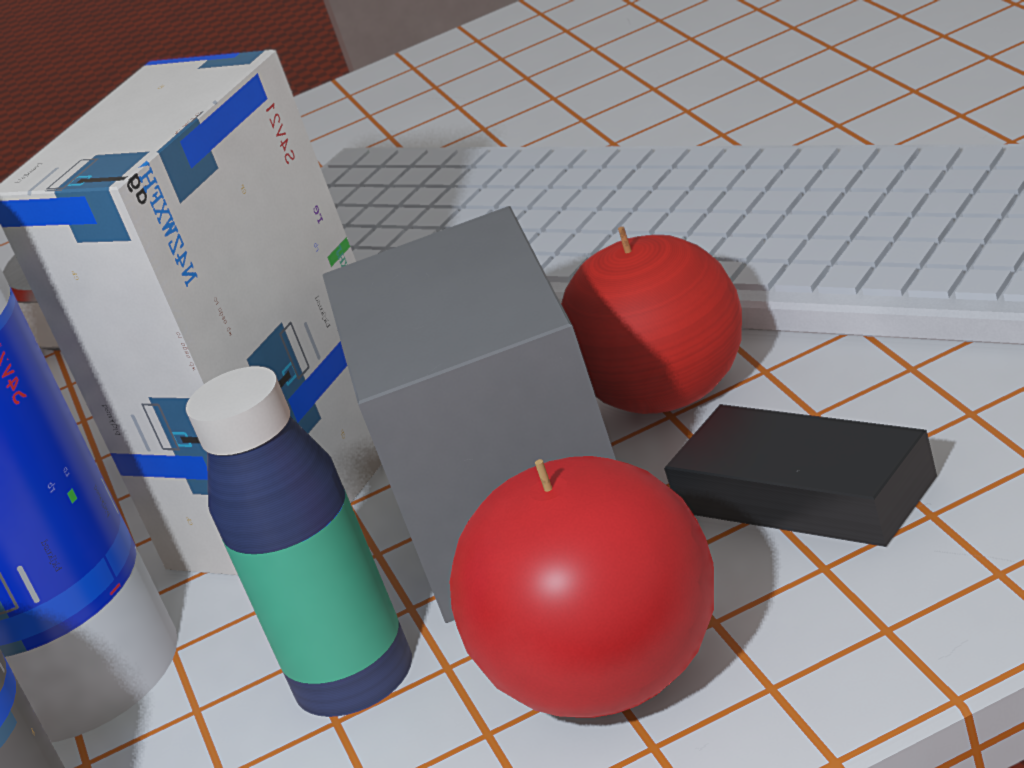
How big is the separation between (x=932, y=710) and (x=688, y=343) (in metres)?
0.19

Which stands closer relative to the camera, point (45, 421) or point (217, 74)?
point (45, 421)

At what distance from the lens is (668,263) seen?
73.9 centimetres

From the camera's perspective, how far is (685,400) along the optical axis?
2.461ft

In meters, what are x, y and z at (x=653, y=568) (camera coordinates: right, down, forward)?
(0.042, 0.054, 0.593)

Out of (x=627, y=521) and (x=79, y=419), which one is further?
(x=79, y=419)

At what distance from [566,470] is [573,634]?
0.06m

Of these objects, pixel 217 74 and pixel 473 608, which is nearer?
pixel 473 608

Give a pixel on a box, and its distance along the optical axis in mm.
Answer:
(462, 374), 653 mm

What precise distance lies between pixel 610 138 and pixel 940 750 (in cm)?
47.5

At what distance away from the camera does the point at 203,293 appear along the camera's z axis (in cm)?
70.4

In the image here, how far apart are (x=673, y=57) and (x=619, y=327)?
1.196ft

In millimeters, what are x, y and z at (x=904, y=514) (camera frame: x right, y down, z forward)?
(131, 43, 668)

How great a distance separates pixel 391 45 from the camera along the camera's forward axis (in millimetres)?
3212

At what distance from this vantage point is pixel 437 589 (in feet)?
2.26

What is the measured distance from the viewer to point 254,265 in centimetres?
72.8

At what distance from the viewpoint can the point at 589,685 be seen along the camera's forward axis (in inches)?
23.46

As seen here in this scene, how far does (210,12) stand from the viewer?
378.8 cm

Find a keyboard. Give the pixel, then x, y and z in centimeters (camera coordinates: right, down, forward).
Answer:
(750, 211), at (10.2, -7.4, 85.8)
